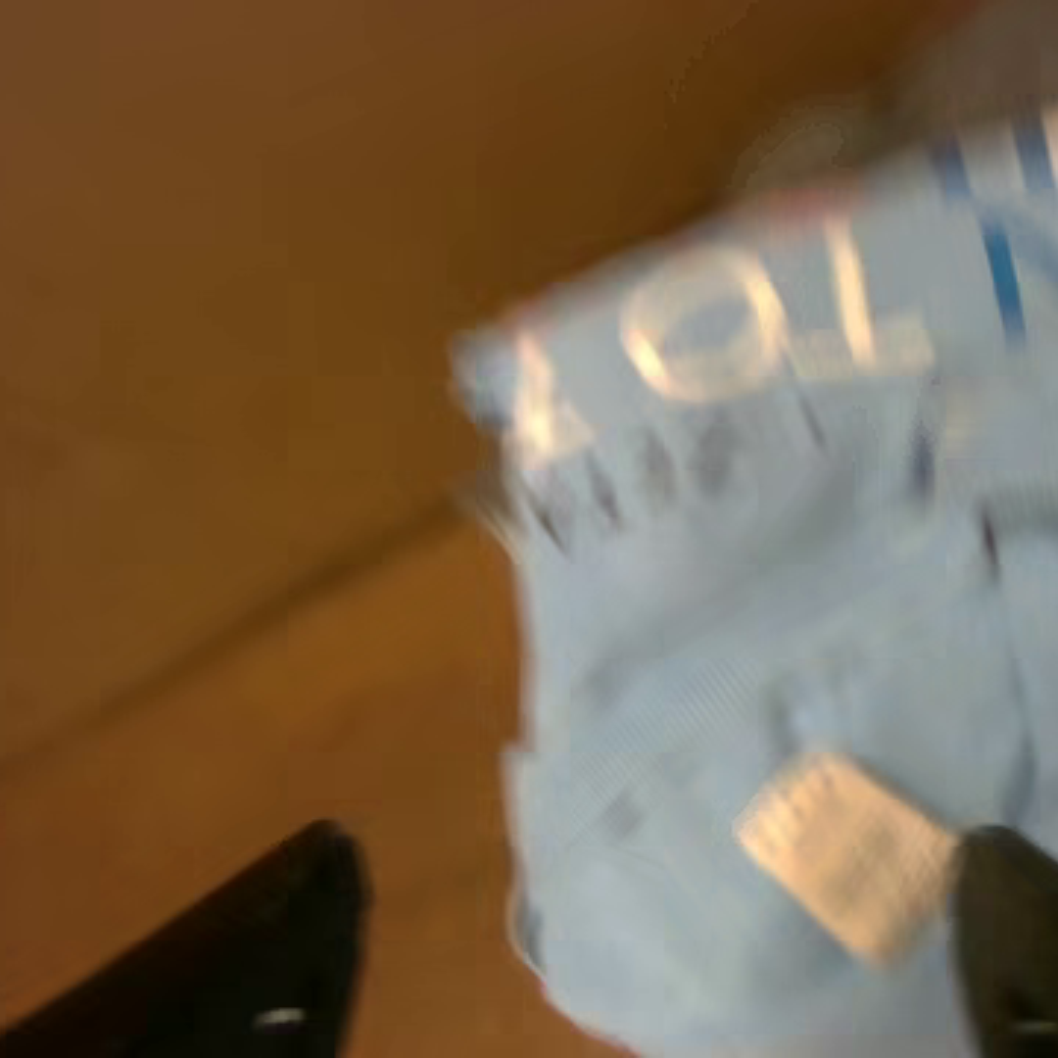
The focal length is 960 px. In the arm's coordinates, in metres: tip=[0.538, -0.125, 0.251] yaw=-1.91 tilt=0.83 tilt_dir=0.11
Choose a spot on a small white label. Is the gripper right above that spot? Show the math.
Small white label: pixel (844, 841)
Spot straight below the gripper: (905, 850)
Error right in the image ≈ -0.013 m
Error up in the image ≈ 0.001 m
Image right, in the arm's axes = (cos(yaw), sin(yaw)) = (cos(-1.91), sin(-1.91)) = (-0.333, -0.943)
Image up, in the arm's axes = (-sin(yaw), cos(yaw)) = (0.943, -0.333)
Move = error right · image right + error up · image up = -0.013 · (-0.333, -0.943) + 0.001 · (0.943, -0.333) = (0.005, 0.012) m
Target = tip + move = (0.538, -0.125) + (0.005, 0.012) = (0.543, -0.113) m
Distance to move = √(0.005² + 0.012²) = 0.013 m
Lined up (within 0.02 m)? 0.013 < 0.02, so yes
